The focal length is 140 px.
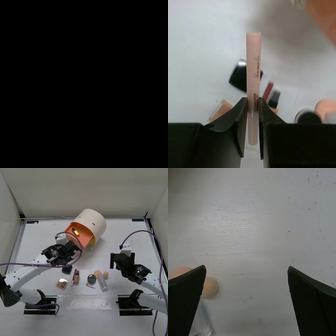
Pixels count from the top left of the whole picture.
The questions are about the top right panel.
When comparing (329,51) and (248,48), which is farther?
(329,51)

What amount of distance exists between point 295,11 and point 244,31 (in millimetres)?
132

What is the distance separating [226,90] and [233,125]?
0.28 m

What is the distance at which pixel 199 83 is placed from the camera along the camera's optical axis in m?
0.34

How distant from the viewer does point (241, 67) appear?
1.065ft

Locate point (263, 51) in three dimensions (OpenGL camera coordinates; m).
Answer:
(0.027, 0.079, -0.337)

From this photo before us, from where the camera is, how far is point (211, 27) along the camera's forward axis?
0.33m

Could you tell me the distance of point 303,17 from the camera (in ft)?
1.08

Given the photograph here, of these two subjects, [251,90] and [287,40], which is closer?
[251,90]

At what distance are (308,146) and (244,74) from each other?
29.7cm

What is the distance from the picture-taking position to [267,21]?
1.079ft

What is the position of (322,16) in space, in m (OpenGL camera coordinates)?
(0.083, 0.080, -0.158)

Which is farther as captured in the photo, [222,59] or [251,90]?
[222,59]

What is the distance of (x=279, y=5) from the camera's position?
0.33 meters

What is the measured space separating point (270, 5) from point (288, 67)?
15.5 cm

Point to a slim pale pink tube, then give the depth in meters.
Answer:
[254,66], 0.121 meters

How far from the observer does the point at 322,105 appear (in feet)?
1.14

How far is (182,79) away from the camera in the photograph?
1.122 ft
